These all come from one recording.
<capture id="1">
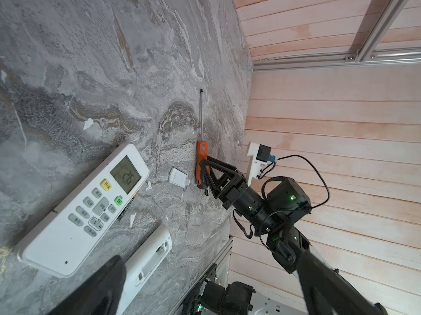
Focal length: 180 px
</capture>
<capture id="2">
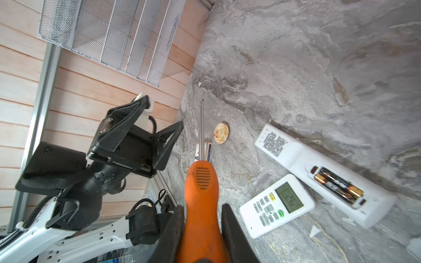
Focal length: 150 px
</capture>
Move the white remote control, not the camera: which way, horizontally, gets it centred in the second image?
Left.
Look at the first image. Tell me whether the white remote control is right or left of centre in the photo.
Left.
